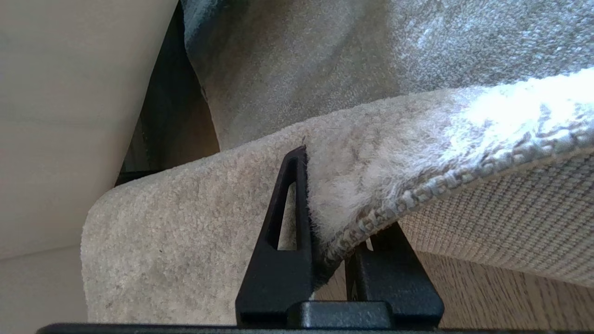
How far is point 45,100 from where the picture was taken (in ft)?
0.84

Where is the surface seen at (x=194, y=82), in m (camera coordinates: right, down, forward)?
(-0.226, -0.184, 0.634)

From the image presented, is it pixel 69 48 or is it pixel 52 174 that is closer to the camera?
pixel 69 48

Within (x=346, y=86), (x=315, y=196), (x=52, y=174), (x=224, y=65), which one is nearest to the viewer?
(x=315, y=196)

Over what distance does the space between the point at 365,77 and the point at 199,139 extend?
1.450 feet

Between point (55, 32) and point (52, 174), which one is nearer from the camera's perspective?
point (55, 32)

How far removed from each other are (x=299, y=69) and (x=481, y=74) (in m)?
0.20

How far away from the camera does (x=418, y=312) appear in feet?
0.22

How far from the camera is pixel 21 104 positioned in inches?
9.71

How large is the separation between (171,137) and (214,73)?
305mm

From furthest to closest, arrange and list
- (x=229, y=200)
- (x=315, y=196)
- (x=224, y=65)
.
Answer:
1. (x=224, y=65)
2. (x=229, y=200)
3. (x=315, y=196)

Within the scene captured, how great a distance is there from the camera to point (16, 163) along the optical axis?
1.018 feet

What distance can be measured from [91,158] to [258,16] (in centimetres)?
28.6

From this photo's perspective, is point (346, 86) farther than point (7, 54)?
Yes

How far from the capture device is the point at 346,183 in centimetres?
10.4

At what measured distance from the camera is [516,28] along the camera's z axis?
0.18m

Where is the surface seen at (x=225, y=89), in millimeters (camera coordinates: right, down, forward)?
(-123, -130, 488)

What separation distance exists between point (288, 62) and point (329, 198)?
0.29 meters

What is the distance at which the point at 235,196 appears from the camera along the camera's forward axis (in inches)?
5.96

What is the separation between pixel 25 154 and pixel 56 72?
0.429ft

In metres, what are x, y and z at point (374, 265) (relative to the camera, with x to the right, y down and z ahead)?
(0.021, 0.027, 0.081)

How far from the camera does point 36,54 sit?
21.5cm

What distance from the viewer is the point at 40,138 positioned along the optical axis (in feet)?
0.96
